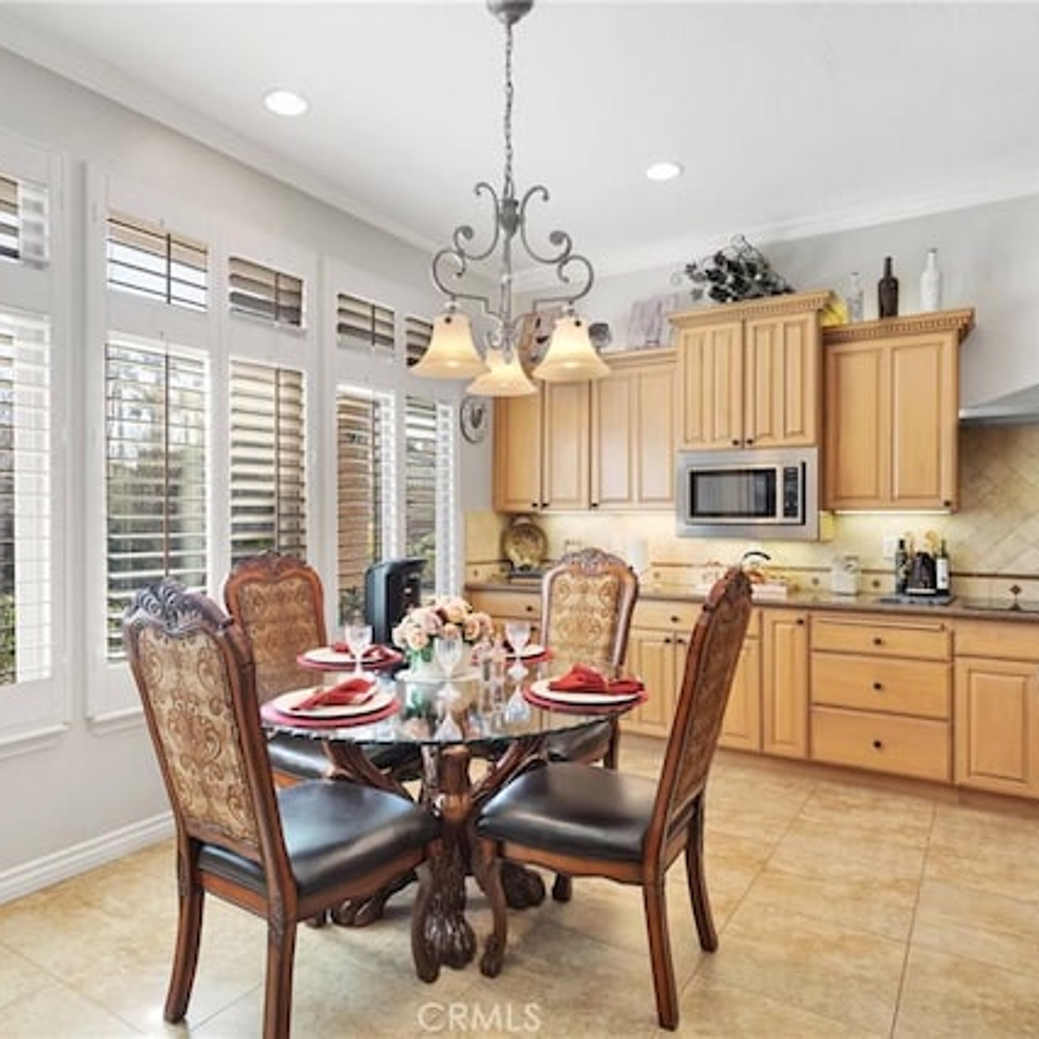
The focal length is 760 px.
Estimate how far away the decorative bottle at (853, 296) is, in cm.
404.7
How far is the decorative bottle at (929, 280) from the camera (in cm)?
382.0
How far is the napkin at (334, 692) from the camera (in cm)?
213.7
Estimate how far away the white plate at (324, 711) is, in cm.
207.9
